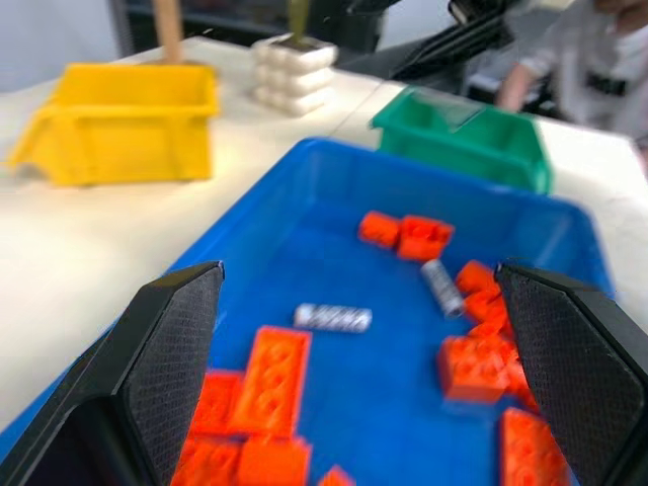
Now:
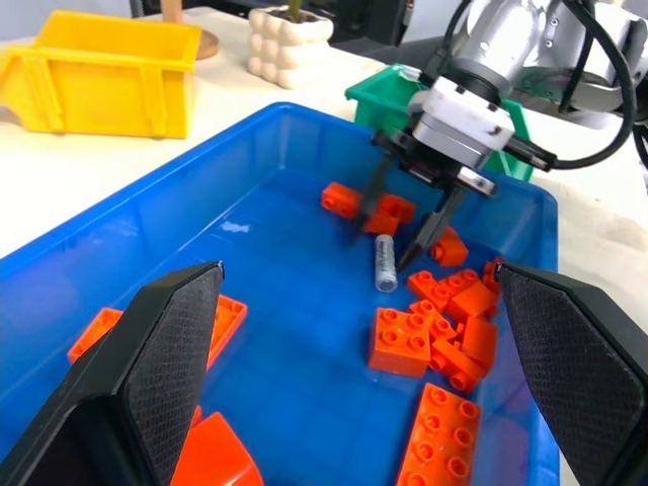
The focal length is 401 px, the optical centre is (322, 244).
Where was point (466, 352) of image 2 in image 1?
hidden
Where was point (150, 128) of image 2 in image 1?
[177, 172]
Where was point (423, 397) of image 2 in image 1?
[506, 426]
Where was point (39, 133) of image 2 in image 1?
[67, 188]
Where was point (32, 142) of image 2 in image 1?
[63, 198]
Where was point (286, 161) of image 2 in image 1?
[318, 195]
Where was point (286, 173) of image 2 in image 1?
[320, 207]
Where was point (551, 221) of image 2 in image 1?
[590, 234]
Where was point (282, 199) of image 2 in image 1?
[322, 234]
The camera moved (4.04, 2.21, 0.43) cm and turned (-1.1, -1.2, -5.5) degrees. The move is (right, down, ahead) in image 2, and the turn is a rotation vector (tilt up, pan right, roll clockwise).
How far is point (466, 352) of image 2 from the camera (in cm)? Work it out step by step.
Match in image 1: hidden, so can't triangulate
Estimated depth ≈ 22.2 cm
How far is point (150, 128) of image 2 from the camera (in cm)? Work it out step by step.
Match in image 1: (177, 172)
Lens distortion: small
With the camera's turn undone = (177, 172) rotated by (1.1, 1.2, 5.5) degrees = (194, 151)
Disparity in x = 194 - 150 = 44 px
Pixels from centre = 194 - 322 = -128 px
Depth = (focal length · move right - pixels from centre · move ahead) / disparity = (401 · 4.04 - (-128) · 0.43) / 44 = (1620.04 - (-55.04)) / 44 = 1675.08 / 44 = 38.1 cm
